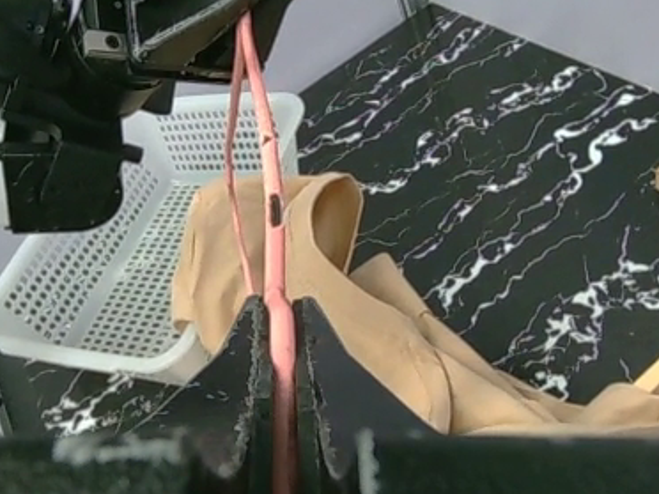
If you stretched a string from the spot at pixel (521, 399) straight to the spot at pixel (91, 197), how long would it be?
32.6 centimetres.
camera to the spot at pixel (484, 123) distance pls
77.7 centimetres.
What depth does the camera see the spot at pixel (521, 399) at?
50.5 centimetres.
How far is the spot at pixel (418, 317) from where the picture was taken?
60.1 centimetres.
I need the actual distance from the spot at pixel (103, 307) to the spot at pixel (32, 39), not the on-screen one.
48.2 centimetres.
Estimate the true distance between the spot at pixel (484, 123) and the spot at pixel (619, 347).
31.2 centimetres.
